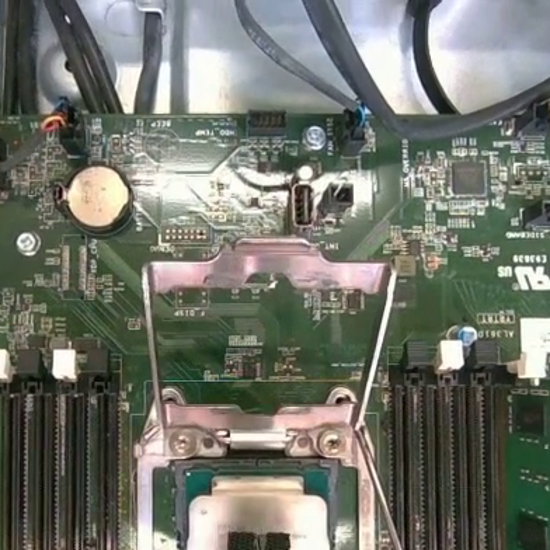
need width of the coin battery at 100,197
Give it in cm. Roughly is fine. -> The coin battery at 100,197: about 2 cm.
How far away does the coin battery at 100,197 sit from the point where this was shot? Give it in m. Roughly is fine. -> The depth is 0.18 m.
